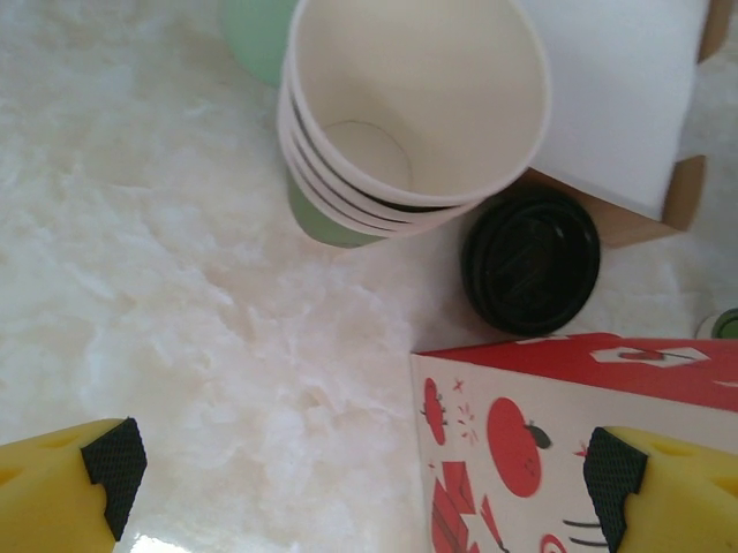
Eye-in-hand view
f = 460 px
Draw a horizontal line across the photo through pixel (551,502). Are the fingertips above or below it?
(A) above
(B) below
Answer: A
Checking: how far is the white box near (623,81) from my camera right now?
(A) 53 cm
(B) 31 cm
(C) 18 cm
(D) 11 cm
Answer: B
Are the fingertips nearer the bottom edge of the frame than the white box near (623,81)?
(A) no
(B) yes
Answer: B
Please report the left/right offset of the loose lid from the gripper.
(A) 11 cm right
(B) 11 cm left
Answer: A
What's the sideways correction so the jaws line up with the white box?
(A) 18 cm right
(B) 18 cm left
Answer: A
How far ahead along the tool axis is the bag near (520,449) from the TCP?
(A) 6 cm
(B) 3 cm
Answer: A
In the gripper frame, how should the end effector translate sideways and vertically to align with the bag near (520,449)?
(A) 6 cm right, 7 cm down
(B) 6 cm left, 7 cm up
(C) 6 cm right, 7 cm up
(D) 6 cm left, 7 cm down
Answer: A
